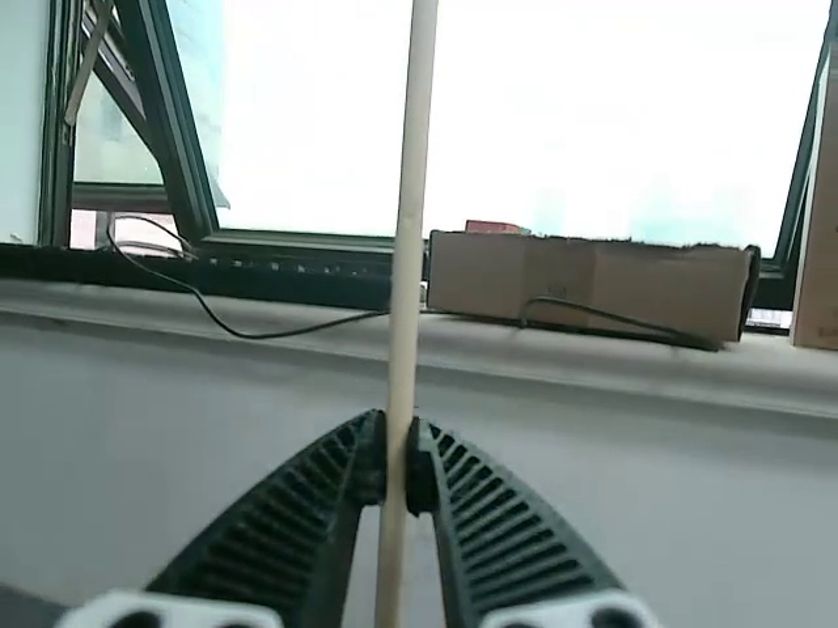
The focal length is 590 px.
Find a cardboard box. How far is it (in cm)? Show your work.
Position in the image: (690, 288)
Edges: (429, 277), (752, 295)
Span in the image = √((752 − 429)² + (295 − 277)²) = 324 px
Real span ≈ 17.3 cm
Distance from the camera = focal length × real span / span in the image = 590 × 17.3 / 324 = 31.5 cm
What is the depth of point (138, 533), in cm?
47.0
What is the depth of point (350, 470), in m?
0.108
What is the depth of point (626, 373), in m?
0.320
